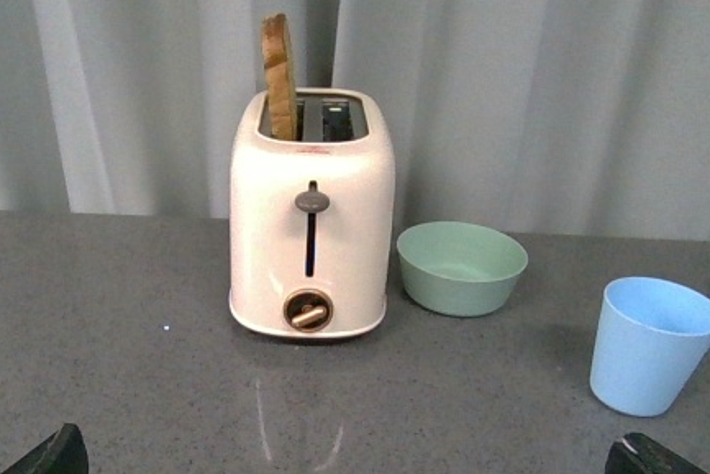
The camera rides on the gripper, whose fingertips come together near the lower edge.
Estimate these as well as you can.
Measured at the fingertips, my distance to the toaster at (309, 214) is 38.4 cm.
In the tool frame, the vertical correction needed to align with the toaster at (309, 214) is 10.5 cm down.
